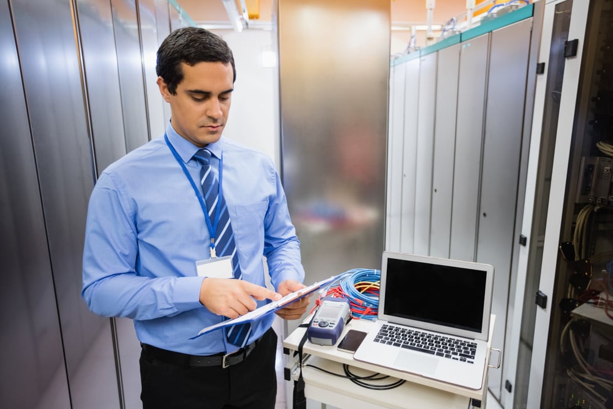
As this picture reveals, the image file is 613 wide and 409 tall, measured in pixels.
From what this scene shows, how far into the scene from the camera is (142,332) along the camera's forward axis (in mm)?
1182

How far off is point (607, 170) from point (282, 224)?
140cm

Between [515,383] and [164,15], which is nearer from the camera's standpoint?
[515,383]

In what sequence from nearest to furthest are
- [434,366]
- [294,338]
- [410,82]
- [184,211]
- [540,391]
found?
[184,211]
[434,366]
[294,338]
[540,391]
[410,82]

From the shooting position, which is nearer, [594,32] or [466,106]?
[594,32]

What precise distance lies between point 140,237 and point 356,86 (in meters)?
1.62

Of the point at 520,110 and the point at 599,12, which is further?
the point at 520,110

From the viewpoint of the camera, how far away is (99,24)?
1869 mm

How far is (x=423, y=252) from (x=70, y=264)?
3.01m

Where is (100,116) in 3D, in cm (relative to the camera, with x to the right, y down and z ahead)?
(-100, -43, 187)

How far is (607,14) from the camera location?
5.13 feet

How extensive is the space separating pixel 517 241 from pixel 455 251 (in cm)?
79

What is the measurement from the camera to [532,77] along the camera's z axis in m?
2.10

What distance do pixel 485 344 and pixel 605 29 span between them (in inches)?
54.6

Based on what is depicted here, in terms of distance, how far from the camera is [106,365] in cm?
196

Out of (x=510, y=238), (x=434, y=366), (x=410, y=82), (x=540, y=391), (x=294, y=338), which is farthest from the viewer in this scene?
(x=410, y=82)

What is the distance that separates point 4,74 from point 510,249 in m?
2.60

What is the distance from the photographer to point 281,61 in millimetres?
2189

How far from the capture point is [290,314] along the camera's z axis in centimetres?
119

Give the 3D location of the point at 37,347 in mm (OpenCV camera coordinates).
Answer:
(-1040, 553, 1489)

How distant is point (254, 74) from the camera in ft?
19.0

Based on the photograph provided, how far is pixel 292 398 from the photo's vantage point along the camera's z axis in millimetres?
1545

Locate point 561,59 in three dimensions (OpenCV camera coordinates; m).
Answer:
(1.23, -0.70, 1.85)
